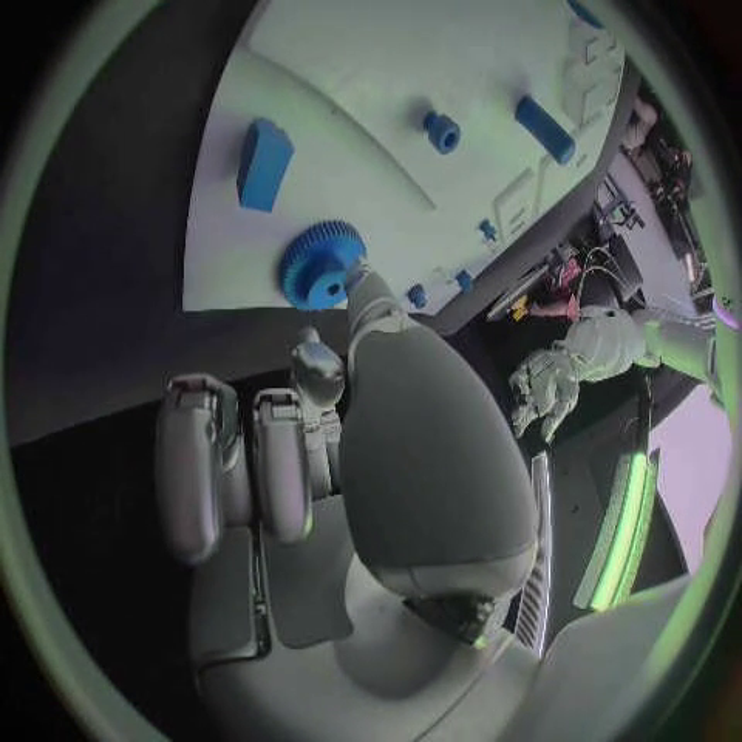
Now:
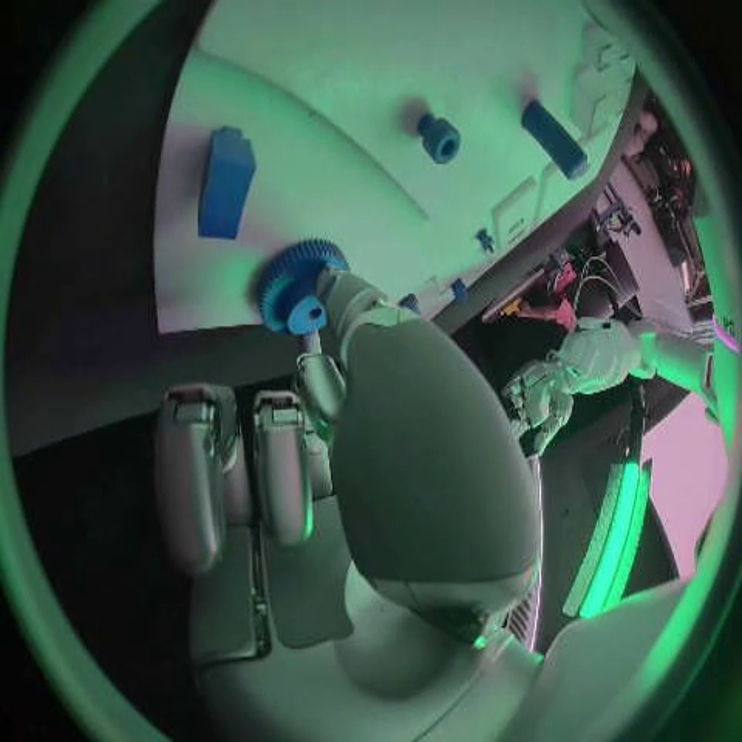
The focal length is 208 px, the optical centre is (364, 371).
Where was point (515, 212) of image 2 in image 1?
[515, 203]
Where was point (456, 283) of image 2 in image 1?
[462, 274]
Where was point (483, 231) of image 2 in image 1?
[485, 221]
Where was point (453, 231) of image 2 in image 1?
[457, 221]
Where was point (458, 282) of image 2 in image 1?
[463, 273]
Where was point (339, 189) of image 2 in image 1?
[356, 178]
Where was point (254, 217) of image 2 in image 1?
[282, 199]
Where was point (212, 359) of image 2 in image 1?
[231, 342]
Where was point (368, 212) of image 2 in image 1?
[381, 200]
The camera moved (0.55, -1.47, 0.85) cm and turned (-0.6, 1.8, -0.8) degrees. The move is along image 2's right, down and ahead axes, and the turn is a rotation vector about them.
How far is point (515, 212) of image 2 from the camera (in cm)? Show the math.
Match in image 1: (515, 203)
Lens distortion: too large to triangulate
Depth by eye ≈ 15.6 cm
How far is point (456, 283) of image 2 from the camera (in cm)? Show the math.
Match in image 1: (462, 274)
Lens distortion: too large to triangulate
Depth by eye ≈ 27.2 cm
